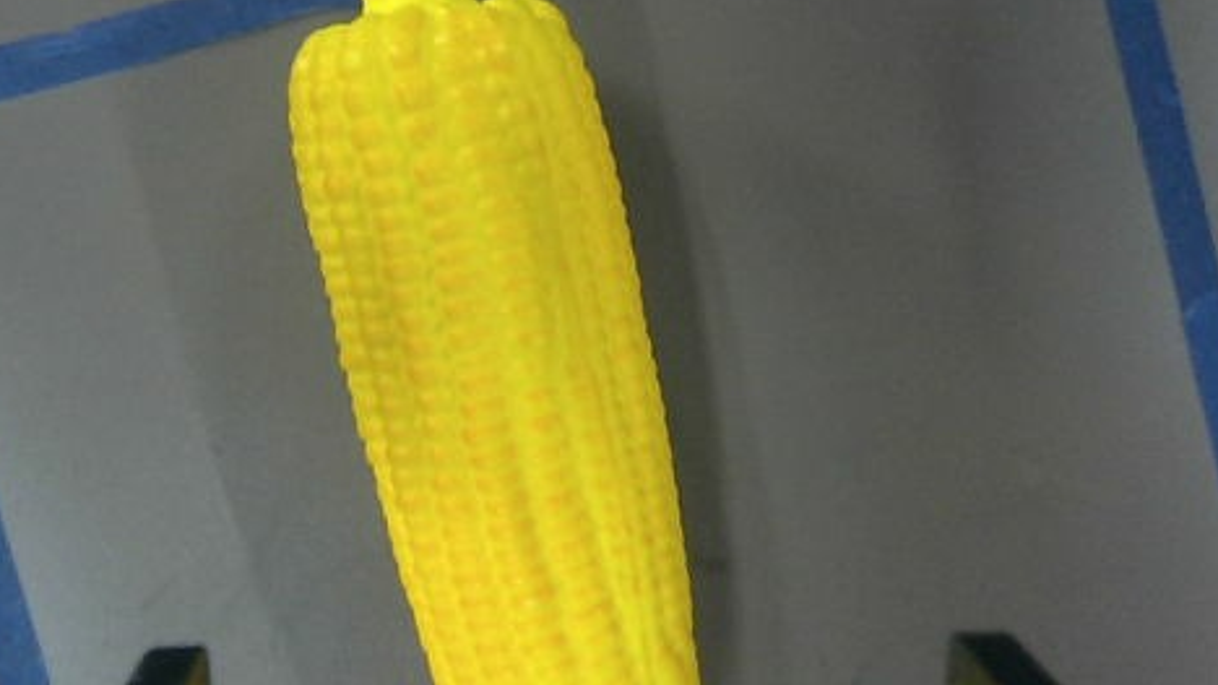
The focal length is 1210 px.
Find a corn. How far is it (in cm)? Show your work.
Location: (451, 144)
Endpoints: (365, 446), (653, 377)
Size in the image = sqrt((653 - 365)**2 + (446 - 377)**2) = 296 px
True size ~ 4.7 cm
Distance from the camera = focal length * true size / size in the image = 1210 * 4.7 / 296 = 19.2 cm
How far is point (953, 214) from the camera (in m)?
0.231
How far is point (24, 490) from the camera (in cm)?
22.0
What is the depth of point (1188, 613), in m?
0.239
